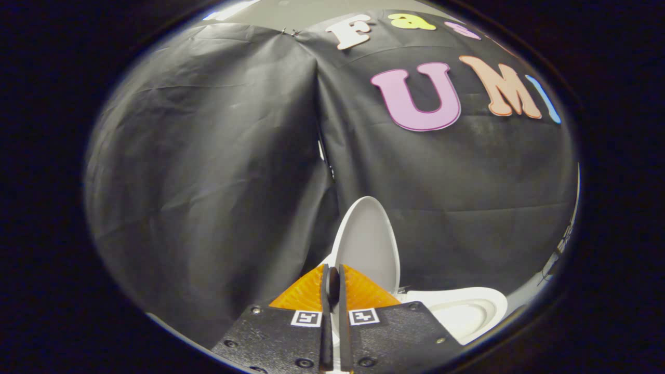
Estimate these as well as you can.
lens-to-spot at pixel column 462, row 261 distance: 0.415 meters
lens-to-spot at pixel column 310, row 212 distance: 0.453 meters
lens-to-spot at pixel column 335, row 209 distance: 0.559 meters
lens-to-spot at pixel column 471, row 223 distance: 0.392 meters
